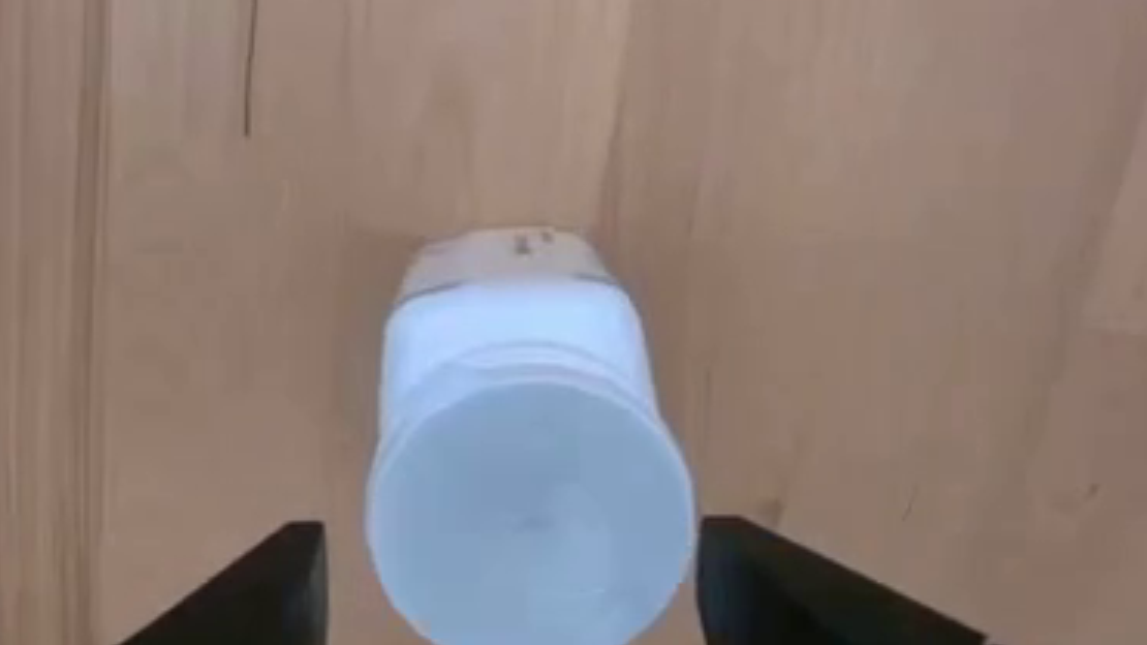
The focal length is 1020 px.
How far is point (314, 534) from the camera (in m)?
0.10
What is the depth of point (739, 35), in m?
0.18
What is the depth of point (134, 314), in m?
0.20
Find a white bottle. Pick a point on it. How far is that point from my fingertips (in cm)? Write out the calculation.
Where the fingertips would meet: at (524, 575), depth ~ 10.9 cm
White bottle: at (525, 472), depth ~ 11.6 cm
Ahead = object depth - fingertip depth = 11.6 - 10.9 = 0.7 cm
Right of the fingertips ~ 0.1 cm
Down from the fingertips ~ -1.0 cm
Total distance = sqrt(ahead**2 + right**2 + down**2) = sqrt(0.7**2 + 0.1**2 + (-1.0)**2) = 1.2 cm
